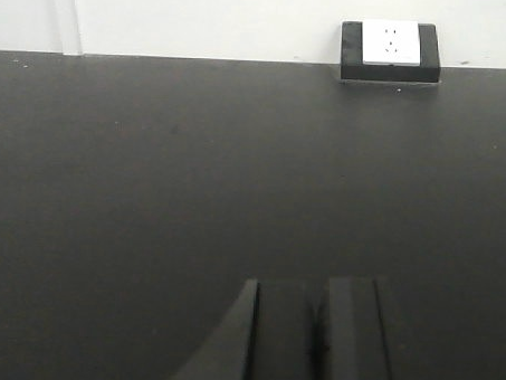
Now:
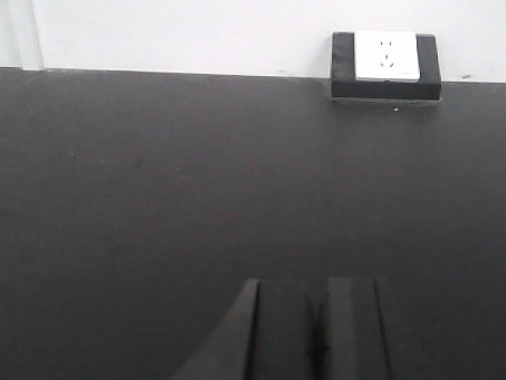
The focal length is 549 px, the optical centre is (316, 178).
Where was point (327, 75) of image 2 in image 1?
[337, 60]
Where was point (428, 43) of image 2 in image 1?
[429, 31]
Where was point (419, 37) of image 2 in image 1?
[421, 26]
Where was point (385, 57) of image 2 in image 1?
[390, 44]
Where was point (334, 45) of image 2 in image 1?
[344, 33]
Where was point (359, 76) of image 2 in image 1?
[366, 60]
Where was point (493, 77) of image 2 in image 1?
[488, 63]
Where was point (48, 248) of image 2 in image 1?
[107, 192]
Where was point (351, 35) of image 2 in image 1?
[359, 24]
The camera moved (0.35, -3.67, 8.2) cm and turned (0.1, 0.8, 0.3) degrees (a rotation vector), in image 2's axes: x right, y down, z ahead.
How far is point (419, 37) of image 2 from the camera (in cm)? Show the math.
In image 1: (421, 26)
Lens distortion: small
Without the rotation = (421, 26) rotated by (-0.1, -0.8, -0.3) degrees = (412, 27)
Parallax in y = 27 - 37 = -10 px
Pixels from centre = 27 - 178 = -151 px
Depth = (focal length * move down - pixels from centre * move ahead) / parallax = (549 * (-3.67) - (-151) * 8.2) / (-10) = (-2014.83 - (-1238.2)) / (-10) = -776.63 / (-10) = 77.7 cm
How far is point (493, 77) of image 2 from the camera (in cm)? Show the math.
In image 1: (488, 63)
Lens distortion: small
Without the rotation = (488, 63) rotated by (-0.1, -0.8, -0.3) degrees = (479, 64)
Parallax in x = 479 - 493 = -14 px
Pixels from centre = 479 - 316 = 163 px
Depth = (focal length * move right - pixels from centre * move ahead) / parallax = (549 * 0.35 - 163 * 8.2) / (-14) = (192.15 - 1336.6) / (-14) = -1144.45 / (-14) = 81.7 cm
